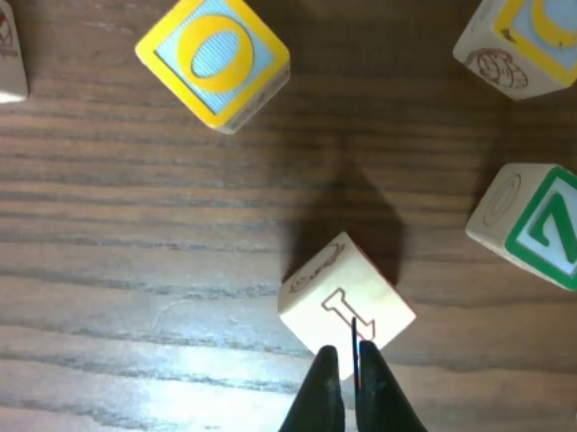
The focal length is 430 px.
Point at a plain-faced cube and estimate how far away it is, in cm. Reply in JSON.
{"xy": [347, 304], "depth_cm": 12.8}
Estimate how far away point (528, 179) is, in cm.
13.5
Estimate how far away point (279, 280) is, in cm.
15.5
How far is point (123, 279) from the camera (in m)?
0.149
